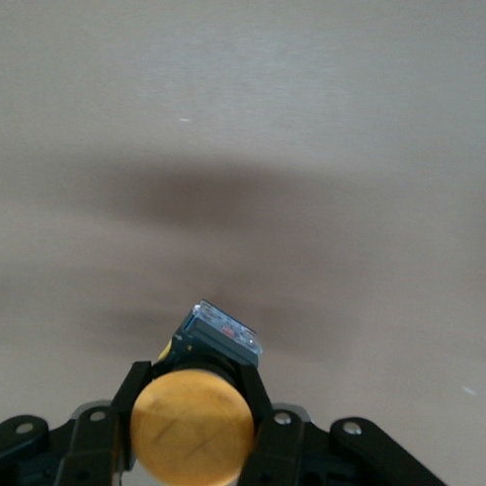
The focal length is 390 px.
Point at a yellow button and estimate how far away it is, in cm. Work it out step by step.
Position in the image: (191, 425)
Opposite edges: (131, 427), (253, 427)
Apparent size = 253 − 131 = 122 px
Actual size ≈ 3.7 cm
Distance = focal length × actual size / apparent size = 390 × 3.7 / 122 = 11.8 cm
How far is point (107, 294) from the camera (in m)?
0.229
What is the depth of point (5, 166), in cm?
21.1
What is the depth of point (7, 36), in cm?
19.4
